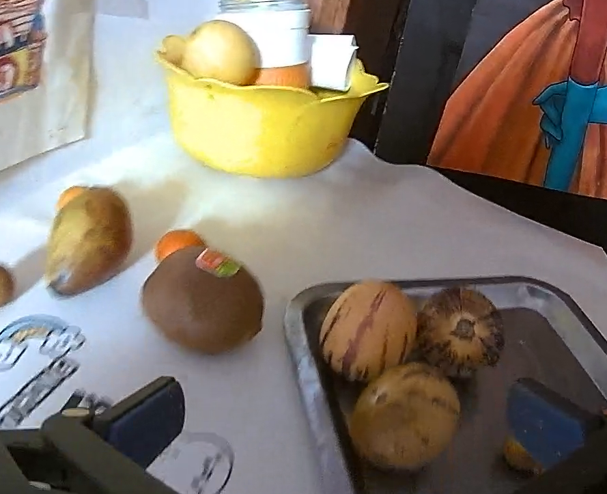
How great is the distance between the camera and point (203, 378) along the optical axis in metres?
0.251

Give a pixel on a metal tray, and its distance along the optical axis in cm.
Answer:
[567, 326], 30.9 cm

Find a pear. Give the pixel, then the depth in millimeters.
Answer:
[89, 240], 272 millimeters

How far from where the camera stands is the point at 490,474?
0.711 ft

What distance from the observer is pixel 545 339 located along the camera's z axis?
307 mm

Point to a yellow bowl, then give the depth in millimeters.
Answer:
(266,124), 395 millimeters

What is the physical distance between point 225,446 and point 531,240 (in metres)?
0.368

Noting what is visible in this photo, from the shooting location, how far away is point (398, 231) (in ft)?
1.375

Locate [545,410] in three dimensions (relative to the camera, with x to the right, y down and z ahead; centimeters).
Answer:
(5.8, 4.0, 10.9)

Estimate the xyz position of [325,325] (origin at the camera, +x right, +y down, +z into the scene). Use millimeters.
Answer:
(11, 41, 265)

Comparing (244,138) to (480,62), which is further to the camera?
(480,62)

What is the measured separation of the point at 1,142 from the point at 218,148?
181mm

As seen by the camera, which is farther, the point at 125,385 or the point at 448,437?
the point at 125,385

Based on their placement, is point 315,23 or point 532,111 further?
point 532,111

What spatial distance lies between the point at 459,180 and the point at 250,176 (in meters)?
0.509

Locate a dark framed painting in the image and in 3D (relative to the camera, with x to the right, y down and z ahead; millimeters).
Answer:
(580, 11), at (456, -401, 691)

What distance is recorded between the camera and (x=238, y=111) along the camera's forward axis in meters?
0.385

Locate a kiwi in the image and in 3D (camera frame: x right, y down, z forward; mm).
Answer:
[203,305], at (-49, 29, 245)

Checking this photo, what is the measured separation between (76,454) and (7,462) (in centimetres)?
1.3

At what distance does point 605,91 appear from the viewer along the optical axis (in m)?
0.774

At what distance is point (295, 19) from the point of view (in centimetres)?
39.9

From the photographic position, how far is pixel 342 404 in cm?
24.4
